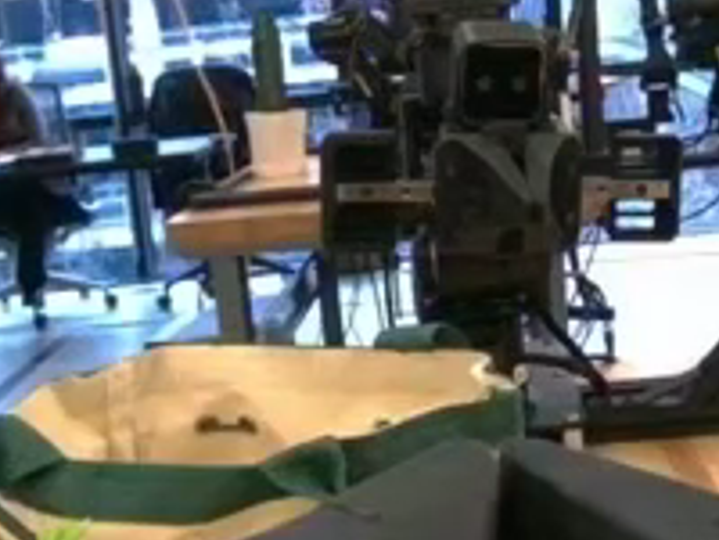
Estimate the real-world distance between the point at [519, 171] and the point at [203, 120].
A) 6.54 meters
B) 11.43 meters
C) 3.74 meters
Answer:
C)
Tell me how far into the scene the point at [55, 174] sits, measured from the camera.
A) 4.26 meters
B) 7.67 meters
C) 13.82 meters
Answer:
A)
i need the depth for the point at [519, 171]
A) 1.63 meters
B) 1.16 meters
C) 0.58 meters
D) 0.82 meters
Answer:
C)
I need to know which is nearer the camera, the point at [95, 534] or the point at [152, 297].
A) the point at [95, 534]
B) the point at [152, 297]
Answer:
A)
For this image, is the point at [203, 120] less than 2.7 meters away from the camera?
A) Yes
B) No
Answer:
B)
